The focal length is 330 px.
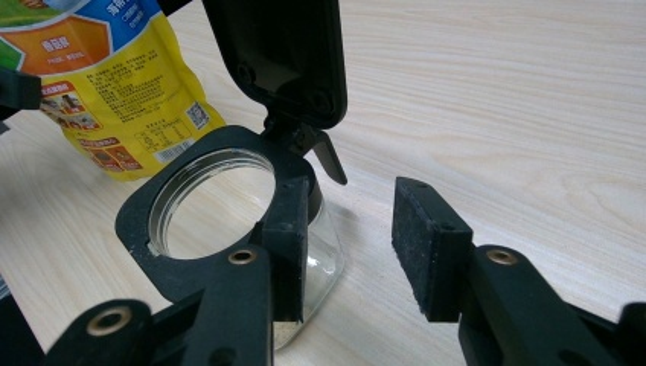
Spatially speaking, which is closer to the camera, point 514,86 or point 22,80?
point 22,80

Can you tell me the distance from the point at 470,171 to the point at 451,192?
0.021m

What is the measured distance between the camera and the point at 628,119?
0.706ft

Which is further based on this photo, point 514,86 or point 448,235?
point 514,86

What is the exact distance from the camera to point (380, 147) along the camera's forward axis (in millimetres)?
248

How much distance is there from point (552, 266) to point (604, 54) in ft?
0.645

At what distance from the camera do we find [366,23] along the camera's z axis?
371 mm

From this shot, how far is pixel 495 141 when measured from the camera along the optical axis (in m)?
0.228

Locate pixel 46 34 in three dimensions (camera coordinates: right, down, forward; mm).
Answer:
(-164, -88, 195)

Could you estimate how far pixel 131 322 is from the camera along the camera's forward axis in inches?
2.13

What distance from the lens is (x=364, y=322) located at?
0.567 ft

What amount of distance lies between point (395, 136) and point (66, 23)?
22.1 cm

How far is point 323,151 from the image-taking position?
0.173 m

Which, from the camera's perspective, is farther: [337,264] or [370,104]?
[370,104]

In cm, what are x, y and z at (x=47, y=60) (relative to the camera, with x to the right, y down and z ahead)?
(-17.2, -7.7, 20.6)

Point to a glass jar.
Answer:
[229, 221]

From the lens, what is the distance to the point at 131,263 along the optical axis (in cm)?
23.0

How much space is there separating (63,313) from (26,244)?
0.297ft
